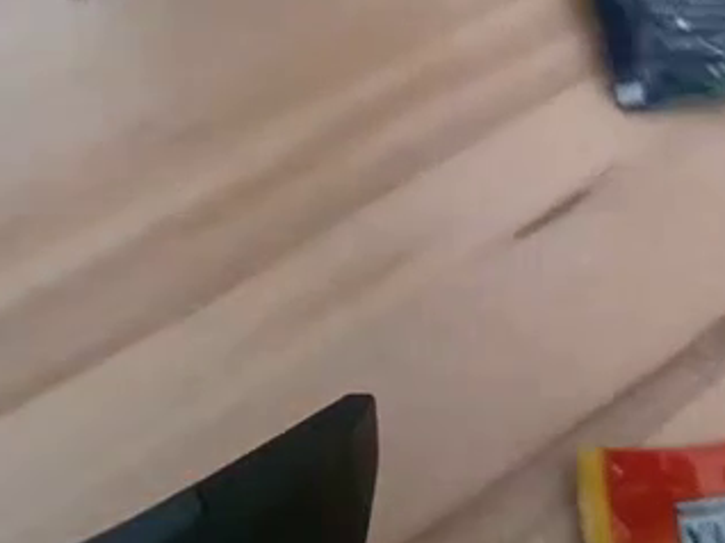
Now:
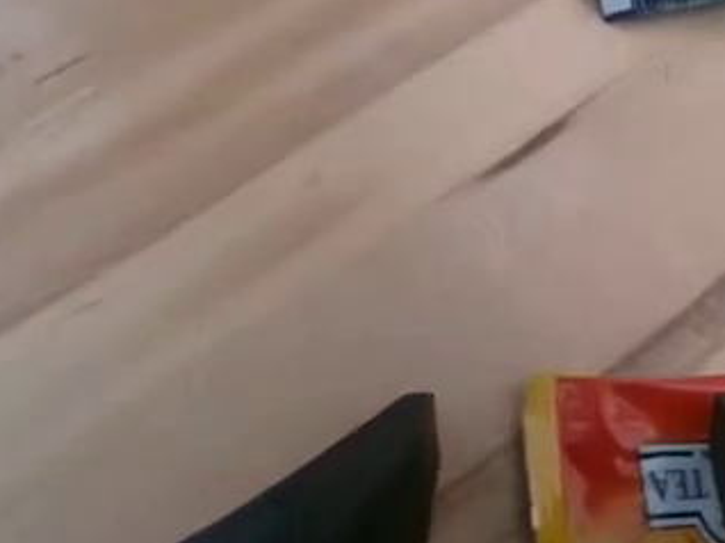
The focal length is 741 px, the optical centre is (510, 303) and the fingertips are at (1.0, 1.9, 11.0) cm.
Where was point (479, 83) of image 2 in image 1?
[515, 158]
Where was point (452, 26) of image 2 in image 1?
[496, 111]
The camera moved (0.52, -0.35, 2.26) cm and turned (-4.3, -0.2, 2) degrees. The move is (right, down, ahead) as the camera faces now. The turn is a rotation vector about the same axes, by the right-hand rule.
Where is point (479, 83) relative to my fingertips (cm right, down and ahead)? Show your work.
In image 1: (515, 158)
Lens distortion: small
Corrected for the turn = (515, 158) rotated by (4.3, 0.2, -2) degrees = (512, 99)
Disparity in x = 512 - 479 = 33 px
Pixels from centre = 512 - 510 = 2 px
Depth = (focal length * move right - pixels from centre * move ahead) / disparity = (741 * 0.52 - 2 * 2.26) / 33 = (385.32 - 4.52) / 33 = 380.8 / 33 = 11.5 cm
Right of the camera = (x - centre x) * depth / focal length = (479 - 510) * 11.5 / 741 = -0.5 cm
Down from the camera = (y - centre y) * depth / focal length = (83 - 303) * 11.5 / 741 = -3.4 cm
From the fingertips = (right, down, depth) - fingertips = (-0.5, -3.4, 11.5) - (1.0, 1.9, 11.0) = (-1.5, -5.3, 0.5) cm
If I closed now, would that point be between the fingertips? no
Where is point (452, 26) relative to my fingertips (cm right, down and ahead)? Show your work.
In image 1: (496, 111)
Lens distortion: small
Corrected for the turn = (496, 111) rotated by (4.3, 0.2, -2) degrees = (490, 51)
Disparity in x = 490 - 452 = 38 px
Pixels from centre = 490 - 510 = -20 px
Depth = (focal length * move right - pixels from centre * move ahead) / disparity = (741 * 0.52 - (-20) * 2.26) / 38 = (385.32 - (-45.2)) / 38 = 430.52 / 38 = 11.3 cm
Right of the camera = (x - centre x) * depth / focal length = (452 - 510) * 11.3 / 741 = -0.9 cm
Down from the camera = (y - centre y) * depth / focal length = (26 - 303) * 11.3 / 741 = -4.2 cm
From the fingertips = (right, down, depth) - fingertips = (-0.9, -4.2, 11.3) - (1.0, 1.9, 11.0) = (-1.9, -6.1, 0.3) cm
If I closed now, would that point be between the fingertips? no
